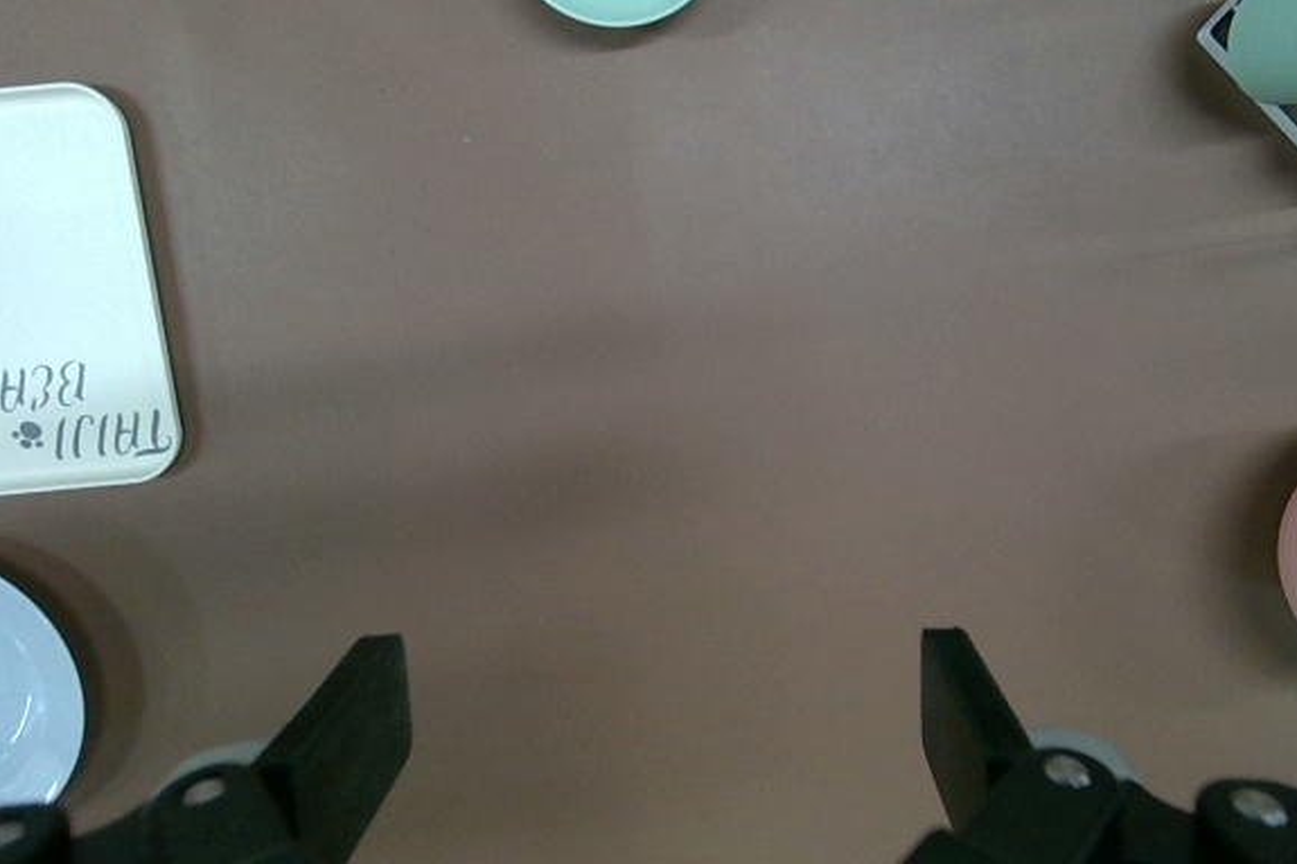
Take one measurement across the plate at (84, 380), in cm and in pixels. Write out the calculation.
Real size ≈ 26.7 cm
Edge pixels: (89, 89), (89, 486)
Size in pixels = 486 - 89 = 397 px
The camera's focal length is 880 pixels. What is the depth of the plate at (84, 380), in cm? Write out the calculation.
Depth = focal length × real size / size in pixels = 880 × 26.7 / 397 = 59.2 cm
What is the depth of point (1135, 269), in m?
0.585
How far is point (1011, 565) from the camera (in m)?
0.611
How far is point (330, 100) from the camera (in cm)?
56.9
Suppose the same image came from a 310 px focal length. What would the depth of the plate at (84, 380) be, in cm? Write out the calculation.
Depth = focal length × real size / size in pixels = 310 × 26.7 / 397 = 20.8 cm
